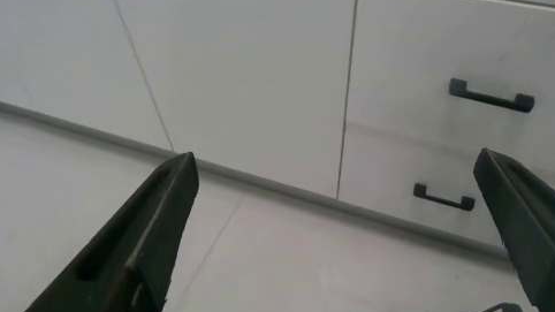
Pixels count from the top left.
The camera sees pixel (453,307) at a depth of 27.5 inches.
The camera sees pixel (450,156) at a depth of 22.3 inches.
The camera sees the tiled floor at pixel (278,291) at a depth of 29.6 inches.
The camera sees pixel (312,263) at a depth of 31.0 inches.
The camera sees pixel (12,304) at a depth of 31.1 inches.
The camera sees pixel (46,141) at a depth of 43.4 inches.
